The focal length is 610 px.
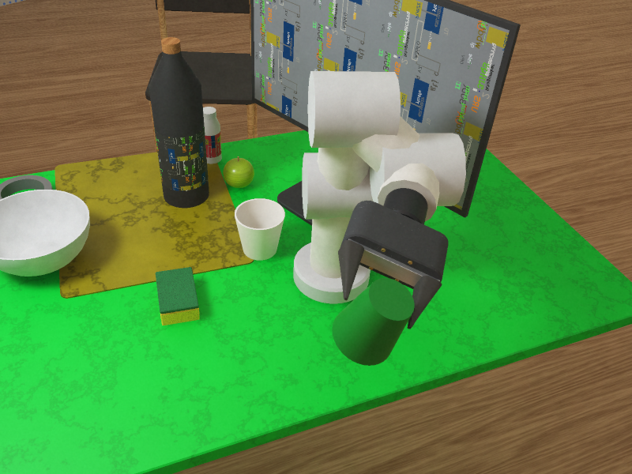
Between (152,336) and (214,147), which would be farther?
(214,147)

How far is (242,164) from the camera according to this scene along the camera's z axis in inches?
46.85

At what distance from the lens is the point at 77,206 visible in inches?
41.63

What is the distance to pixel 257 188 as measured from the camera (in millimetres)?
1230

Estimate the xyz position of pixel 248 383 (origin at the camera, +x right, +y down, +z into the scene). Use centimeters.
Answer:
(-9.7, 21.0, 87.4)

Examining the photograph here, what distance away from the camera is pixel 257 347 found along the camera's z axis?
3.030 feet

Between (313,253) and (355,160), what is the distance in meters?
0.216

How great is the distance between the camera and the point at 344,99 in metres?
0.754

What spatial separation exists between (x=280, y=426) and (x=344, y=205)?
12.59 inches

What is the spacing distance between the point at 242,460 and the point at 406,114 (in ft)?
3.864

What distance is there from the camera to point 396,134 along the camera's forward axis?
78.0 cm

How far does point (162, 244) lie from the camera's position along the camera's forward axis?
3.556 ft

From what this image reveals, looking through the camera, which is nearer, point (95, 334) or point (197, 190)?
point (95, 334)

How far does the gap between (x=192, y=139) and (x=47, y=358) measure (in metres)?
0.432

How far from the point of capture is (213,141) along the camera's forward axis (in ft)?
4.097

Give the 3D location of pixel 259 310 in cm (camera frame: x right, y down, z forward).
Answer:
(-9.1, 11.9, 98.1)

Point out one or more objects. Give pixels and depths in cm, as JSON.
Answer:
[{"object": "cup", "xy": [259, 217], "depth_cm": 108.5}, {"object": "bottle", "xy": [179, 128], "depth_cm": 105.3}, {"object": "sponge", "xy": [177, 296], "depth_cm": 94.9}]

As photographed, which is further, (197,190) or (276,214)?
(197,190)
